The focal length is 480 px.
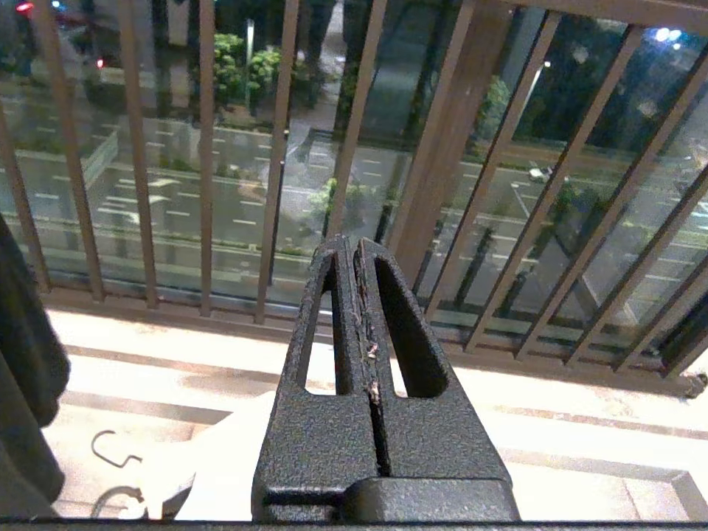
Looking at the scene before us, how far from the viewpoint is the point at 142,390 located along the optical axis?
1159 millimetres

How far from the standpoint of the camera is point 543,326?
3.626 ft

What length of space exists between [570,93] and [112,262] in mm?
969

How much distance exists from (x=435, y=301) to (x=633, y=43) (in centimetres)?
58.5

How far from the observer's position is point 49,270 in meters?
1.05

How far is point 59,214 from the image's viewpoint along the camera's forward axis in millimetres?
956

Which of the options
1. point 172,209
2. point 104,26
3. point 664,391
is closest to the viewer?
point 104,26

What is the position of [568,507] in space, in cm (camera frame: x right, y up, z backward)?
(55.9, -63.4, -129.3)

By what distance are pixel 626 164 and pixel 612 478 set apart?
94.7 cm

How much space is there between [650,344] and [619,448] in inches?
12.07

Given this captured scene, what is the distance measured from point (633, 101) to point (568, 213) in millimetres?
223

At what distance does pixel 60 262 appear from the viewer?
3.423 ft

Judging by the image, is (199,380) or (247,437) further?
(199,380)

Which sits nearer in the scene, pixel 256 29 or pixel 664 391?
pixel 256 29

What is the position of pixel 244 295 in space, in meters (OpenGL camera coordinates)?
(-0.256, -0.069, -1.100)

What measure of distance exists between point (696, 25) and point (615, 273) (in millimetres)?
495

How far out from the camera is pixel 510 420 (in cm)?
125.6

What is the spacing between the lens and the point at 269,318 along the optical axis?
1.13 metres

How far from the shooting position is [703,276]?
41.06 inches

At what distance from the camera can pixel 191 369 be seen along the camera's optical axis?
42.50 inches

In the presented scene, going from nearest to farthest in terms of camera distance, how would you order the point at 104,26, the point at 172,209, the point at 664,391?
the point at 104,26
the point at 172,209
the point at 664,391

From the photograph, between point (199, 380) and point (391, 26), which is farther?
point (199, 380)

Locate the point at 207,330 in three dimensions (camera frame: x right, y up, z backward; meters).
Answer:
(-0.352, -0.156, -1.124)
